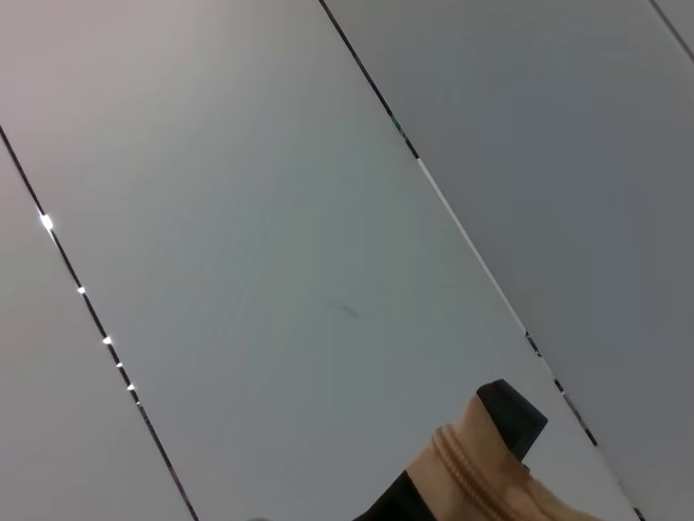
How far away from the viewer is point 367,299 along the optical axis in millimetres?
813

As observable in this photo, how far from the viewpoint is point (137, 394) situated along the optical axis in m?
0.751

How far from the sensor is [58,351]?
2.451 feet

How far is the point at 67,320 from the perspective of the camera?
75.6 centimetres

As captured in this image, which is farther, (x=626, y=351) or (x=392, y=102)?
(x=392, y=102)

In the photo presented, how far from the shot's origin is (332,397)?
30.70 inches

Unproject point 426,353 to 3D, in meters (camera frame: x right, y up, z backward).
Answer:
(0.088, -0.103, -0.808)

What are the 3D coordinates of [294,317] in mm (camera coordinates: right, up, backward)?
(-58, -62, -794)

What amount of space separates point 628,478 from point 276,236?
46.4 cm

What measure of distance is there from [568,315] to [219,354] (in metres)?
0.372

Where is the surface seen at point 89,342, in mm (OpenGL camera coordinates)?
(-262, -83, -754)

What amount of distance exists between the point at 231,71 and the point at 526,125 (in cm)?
34.8

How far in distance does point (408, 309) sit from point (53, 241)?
1.262ft

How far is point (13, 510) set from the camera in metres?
0.708

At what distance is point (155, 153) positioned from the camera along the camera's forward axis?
0.816 metres

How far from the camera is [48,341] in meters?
0.748

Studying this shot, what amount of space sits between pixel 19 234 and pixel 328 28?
0.423 meters

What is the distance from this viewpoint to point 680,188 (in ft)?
2.094

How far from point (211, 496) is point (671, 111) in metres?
0.563
